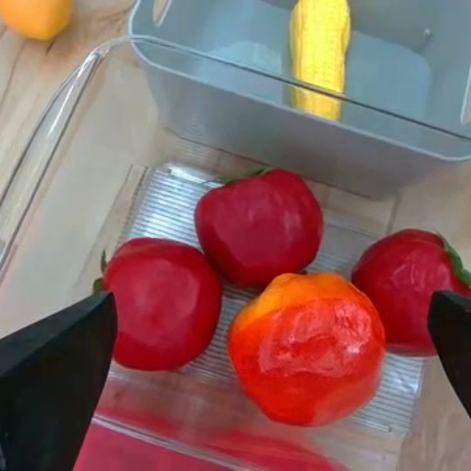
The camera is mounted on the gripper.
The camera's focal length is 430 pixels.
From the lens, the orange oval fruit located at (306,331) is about 18.4 cm away.
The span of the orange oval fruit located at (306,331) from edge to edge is 7.0 cm.
